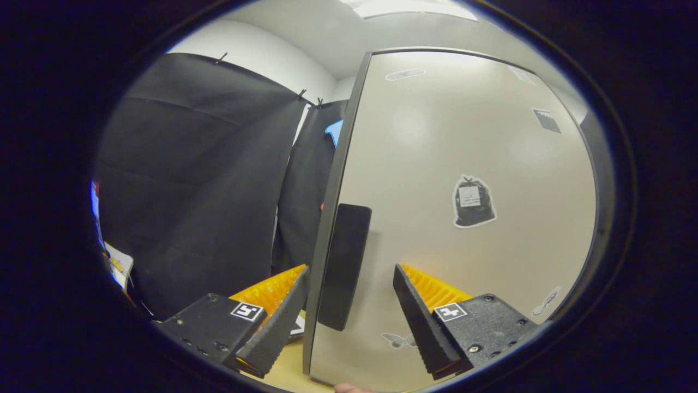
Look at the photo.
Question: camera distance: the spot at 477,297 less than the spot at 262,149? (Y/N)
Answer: Y

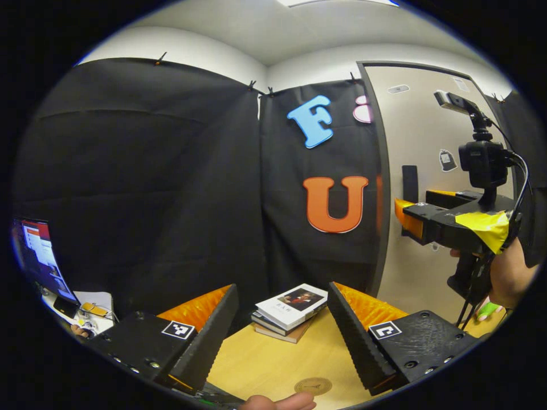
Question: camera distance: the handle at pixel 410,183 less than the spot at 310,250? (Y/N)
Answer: Y

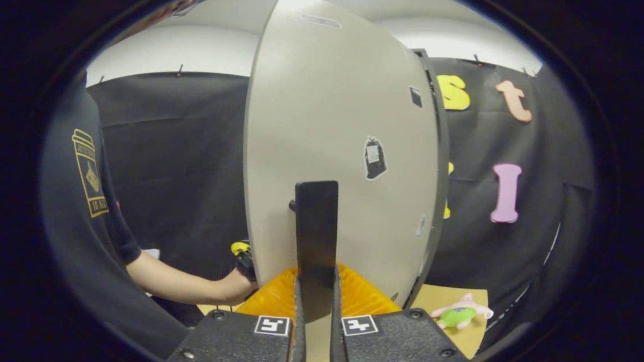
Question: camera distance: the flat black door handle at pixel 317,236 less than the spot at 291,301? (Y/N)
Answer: N

